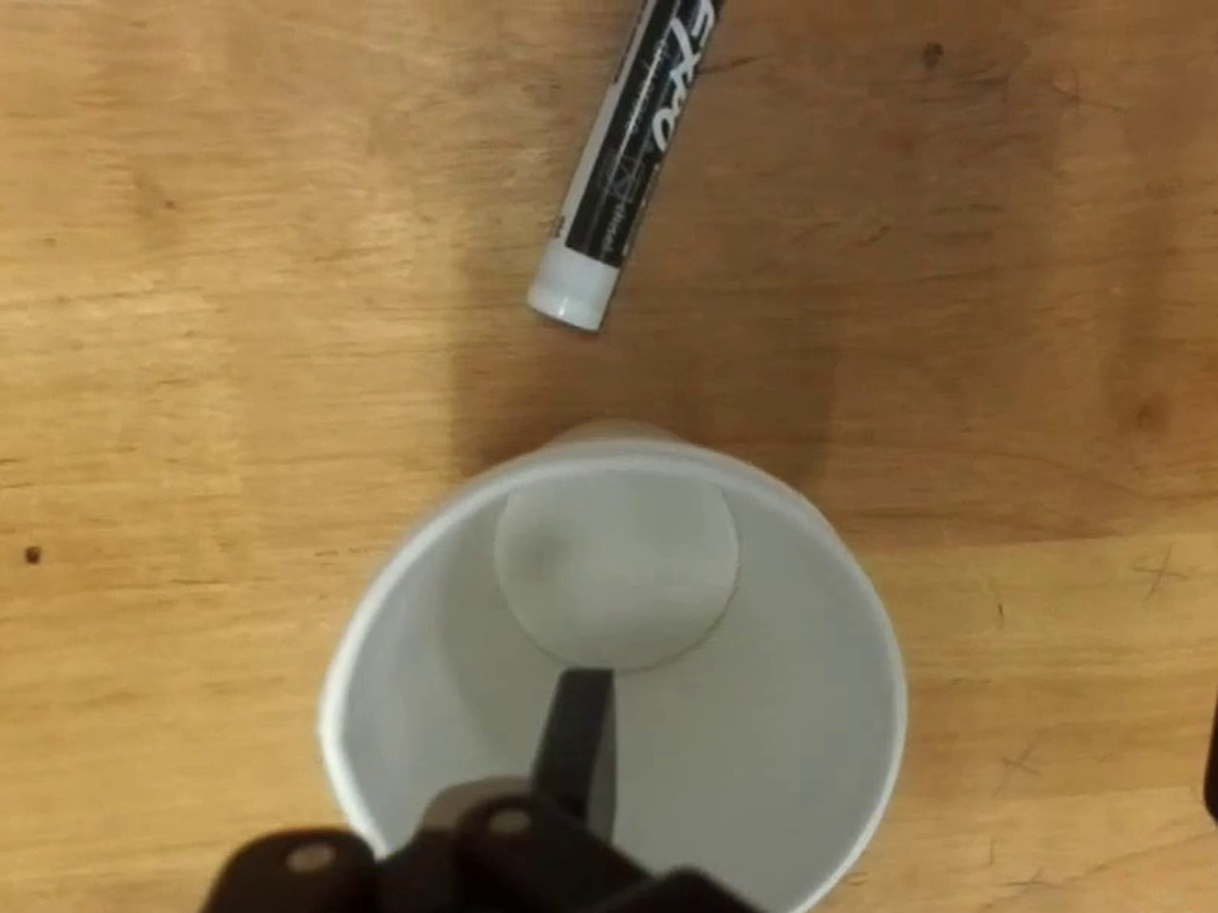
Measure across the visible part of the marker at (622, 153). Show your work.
Physical span ≈ 1.7 cm
Edge pixels: (587, 140), (659, 168)
Span in the image = √((659 - 587)² + (168 - 140)²) = 77 px
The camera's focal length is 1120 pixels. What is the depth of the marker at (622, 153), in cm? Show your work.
Distance = focal length × physical span / span in the image = 1120 × 1.7 / 77 = 24.7 cm
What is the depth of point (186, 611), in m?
0.29
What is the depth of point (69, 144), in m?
0.25
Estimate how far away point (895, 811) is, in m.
0.32
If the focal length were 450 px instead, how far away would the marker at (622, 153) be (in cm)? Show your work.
Distance = focal length × physical span / span in the image = 450 × 1.7 / 77 = 9.9 cm
